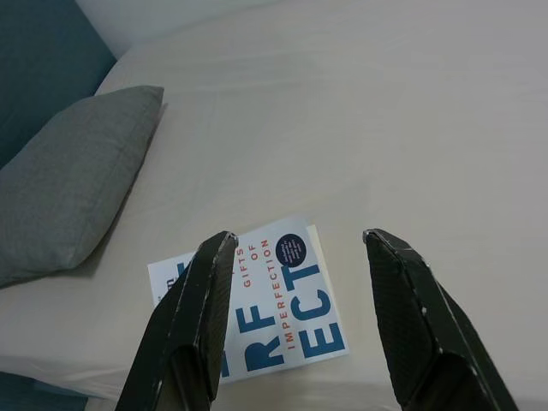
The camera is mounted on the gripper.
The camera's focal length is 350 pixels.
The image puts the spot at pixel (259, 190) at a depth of 19.2in.
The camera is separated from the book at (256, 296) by 14.4in.
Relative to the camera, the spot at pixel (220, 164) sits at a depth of 21.5in.
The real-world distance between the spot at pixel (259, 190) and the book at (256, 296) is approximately 6.6in.
